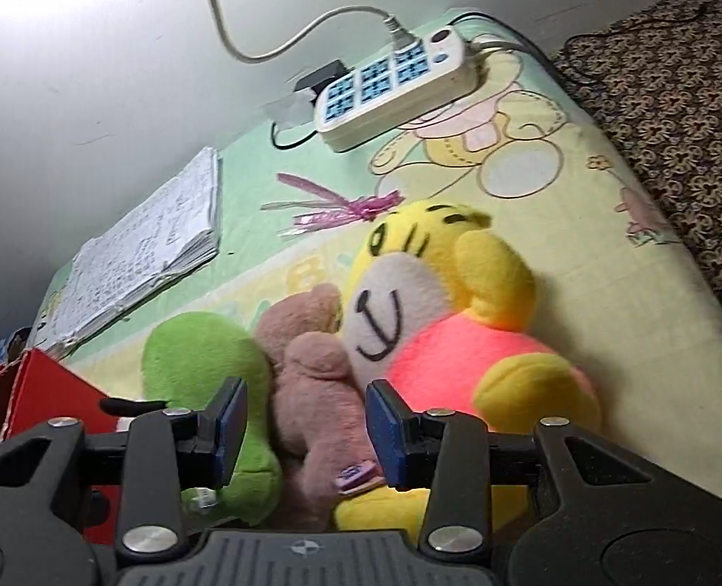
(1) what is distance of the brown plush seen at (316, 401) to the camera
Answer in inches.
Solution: 10.1 in
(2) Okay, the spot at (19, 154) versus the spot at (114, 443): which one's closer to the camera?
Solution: The spot at (114, 443)
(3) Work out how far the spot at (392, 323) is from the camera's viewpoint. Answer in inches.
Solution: 9.6 in
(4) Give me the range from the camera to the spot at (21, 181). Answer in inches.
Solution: 25.4 in
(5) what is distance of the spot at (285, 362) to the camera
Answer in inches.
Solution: 11.8 in
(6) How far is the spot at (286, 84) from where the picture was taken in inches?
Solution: 24.0 in
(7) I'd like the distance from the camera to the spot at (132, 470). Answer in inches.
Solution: 2.8 in
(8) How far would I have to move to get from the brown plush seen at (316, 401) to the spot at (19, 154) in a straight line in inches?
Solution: 25.1 in
